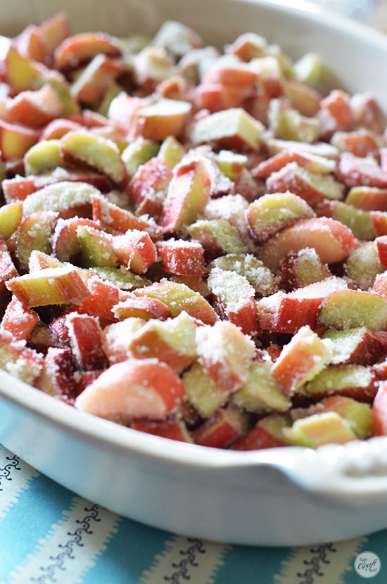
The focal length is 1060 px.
Depth estimate for the green rhubarb piece at (49, 287), please. Use cm. Reply in plain English.
Somewhere near 28.6 centimetres.
I'm trying to figure out if the point at (165, 111) or the point at (118, 433) is closer to the camera. Which? Reply in plain English.
The point at (118, 433) sits closer.
How much greater is the camera distance to the point at (337, 66) than to the point at (382, 326) in cm? Reply in plain English.
13.2 centimetres, approximately.
